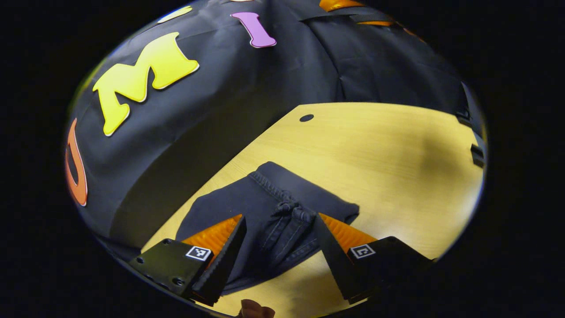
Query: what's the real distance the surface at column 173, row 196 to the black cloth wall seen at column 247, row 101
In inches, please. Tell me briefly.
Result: Roughly 17.1 inches in a straight line.
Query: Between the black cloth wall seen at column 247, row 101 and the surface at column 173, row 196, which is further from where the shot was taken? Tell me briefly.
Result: Farther: the black cloth wall seen at column 247, row 101
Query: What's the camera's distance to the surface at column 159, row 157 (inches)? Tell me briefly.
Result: Roughly 11.3 inches.
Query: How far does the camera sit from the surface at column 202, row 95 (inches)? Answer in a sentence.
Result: The surface at column 202, row 95 sits about 13.0 inches away.
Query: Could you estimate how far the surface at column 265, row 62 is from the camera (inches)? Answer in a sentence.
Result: That's 14.2 inches.
